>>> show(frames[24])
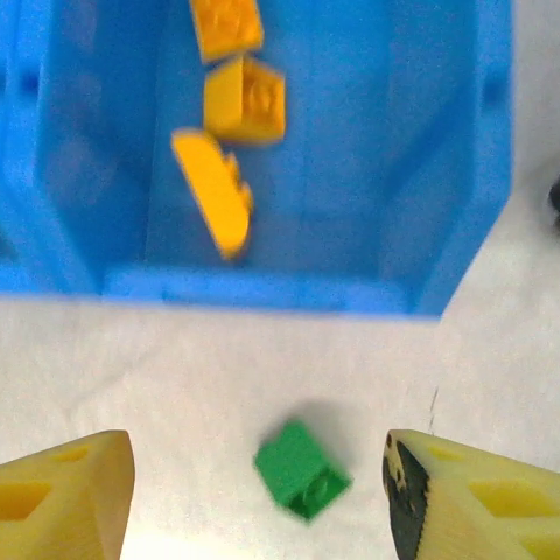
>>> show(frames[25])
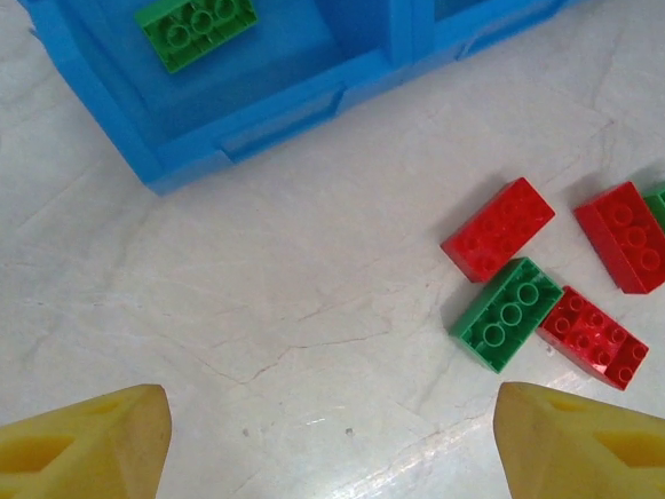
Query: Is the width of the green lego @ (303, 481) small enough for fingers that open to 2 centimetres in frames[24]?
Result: no
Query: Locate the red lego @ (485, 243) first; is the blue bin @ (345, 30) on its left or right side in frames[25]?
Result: left
